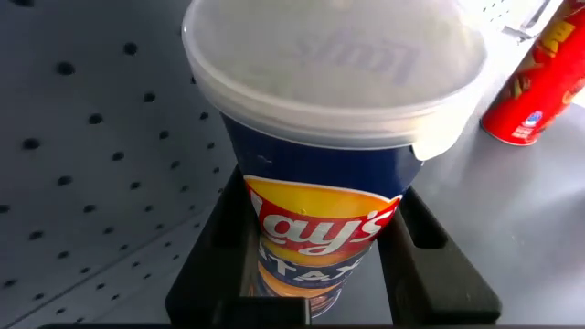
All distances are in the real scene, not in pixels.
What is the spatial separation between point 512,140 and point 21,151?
443 mm

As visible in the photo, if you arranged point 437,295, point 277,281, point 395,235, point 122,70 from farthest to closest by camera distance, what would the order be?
point 122,70, point 277,281, point 395,235, point 437,295

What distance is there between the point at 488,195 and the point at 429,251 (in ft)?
0.926

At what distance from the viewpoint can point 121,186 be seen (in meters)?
0.190

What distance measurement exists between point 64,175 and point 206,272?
0.143 meters

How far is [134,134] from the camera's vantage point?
0.178m

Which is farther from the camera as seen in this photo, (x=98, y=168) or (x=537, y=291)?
(x=537, y=291)

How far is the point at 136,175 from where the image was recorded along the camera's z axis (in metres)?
0.194

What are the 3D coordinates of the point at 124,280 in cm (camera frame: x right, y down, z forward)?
(-13.5, 8.6, 23.2)

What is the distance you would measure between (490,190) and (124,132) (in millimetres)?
338

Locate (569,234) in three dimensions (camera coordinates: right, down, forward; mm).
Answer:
(257, 58, 276)

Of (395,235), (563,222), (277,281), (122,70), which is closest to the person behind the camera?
(395,235)

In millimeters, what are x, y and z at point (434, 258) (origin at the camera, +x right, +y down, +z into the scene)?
(35, 22, 75)

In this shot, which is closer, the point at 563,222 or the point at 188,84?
the point at 188,84

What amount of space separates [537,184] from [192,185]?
1.154 feet

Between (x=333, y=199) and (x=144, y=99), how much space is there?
0.146m

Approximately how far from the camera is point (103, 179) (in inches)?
7.07

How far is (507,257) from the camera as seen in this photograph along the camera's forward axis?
25.9cm

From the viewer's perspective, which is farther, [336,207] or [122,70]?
[122,70]

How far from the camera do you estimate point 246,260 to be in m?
0.075

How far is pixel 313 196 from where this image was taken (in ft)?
0.226

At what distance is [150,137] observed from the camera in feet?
0.610

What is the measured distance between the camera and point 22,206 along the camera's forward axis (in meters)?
0.157
